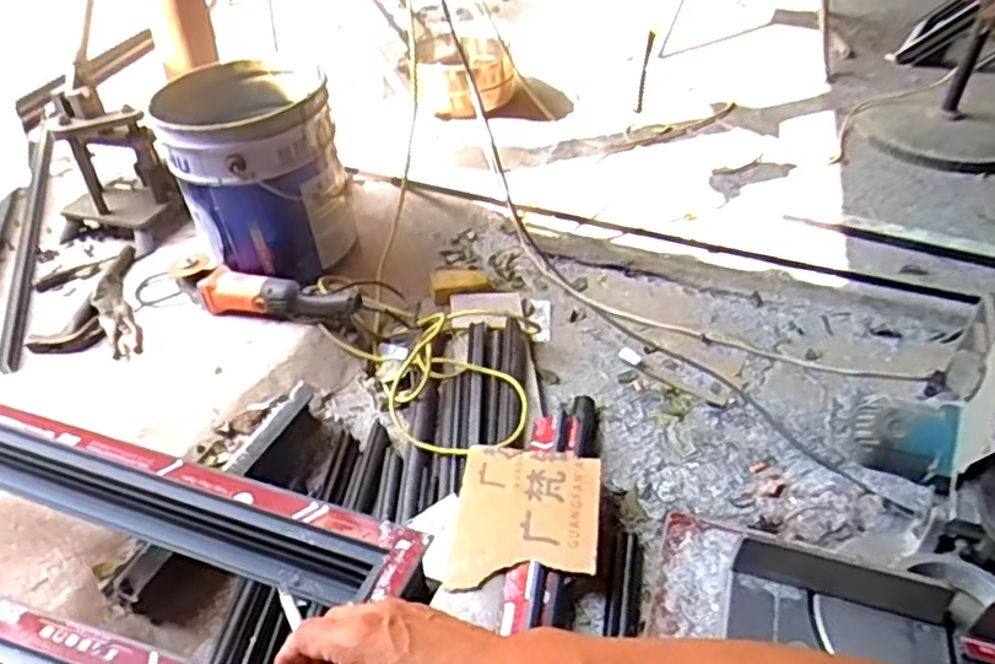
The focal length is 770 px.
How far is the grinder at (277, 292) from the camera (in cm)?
128.4
